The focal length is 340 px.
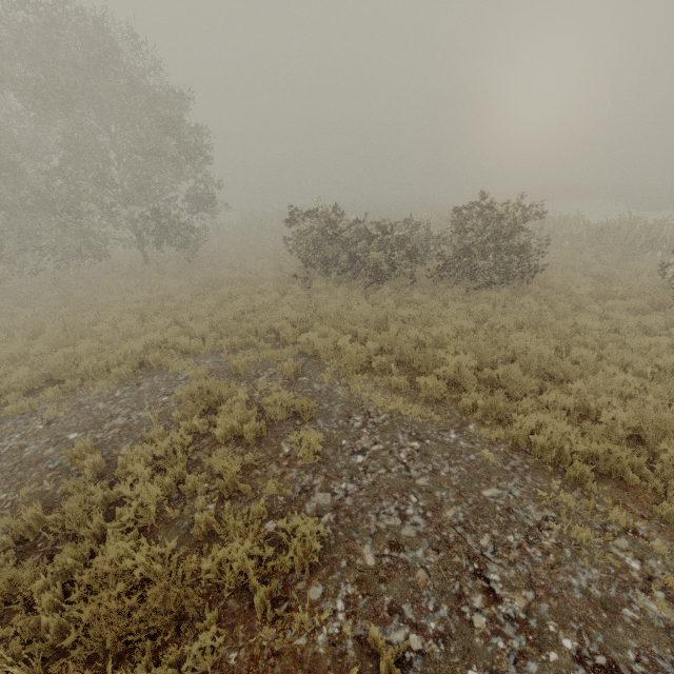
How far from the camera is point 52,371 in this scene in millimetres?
8977

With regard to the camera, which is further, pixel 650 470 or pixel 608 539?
pixel 650 470

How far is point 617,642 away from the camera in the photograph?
133 inches

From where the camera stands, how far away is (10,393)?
8.12 metres

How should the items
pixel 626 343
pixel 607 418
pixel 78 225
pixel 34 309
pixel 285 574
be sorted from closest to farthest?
pixel 285 574 < pixel 607 418 < pixel 626 343 < pixel 34 309 < pixel 78 225

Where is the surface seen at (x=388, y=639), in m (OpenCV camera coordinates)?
(0.53, 3.16, 3.52)

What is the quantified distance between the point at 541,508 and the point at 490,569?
1.32 m

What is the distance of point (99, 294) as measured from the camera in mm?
14688

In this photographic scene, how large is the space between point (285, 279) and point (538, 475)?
1342 centimetres

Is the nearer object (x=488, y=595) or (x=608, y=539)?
(x=488, y=595)

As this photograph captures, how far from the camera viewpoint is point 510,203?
12.1 m

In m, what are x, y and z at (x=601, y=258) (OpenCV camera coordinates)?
(12.30, -3.64, 15.66)

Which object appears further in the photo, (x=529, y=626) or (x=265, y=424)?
(x=265, y=424)

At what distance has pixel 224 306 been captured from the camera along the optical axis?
12961 millimetres

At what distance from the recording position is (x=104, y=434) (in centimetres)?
691

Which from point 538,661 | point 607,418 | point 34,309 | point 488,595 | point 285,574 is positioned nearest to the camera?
point 538,661

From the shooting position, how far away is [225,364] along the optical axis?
9352mm

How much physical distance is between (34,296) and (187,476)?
1652 cm

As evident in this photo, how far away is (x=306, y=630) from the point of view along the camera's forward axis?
11.9ft

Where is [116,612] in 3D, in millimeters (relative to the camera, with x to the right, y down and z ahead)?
(-2357, 2942, 3600)

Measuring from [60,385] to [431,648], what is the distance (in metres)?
10.0
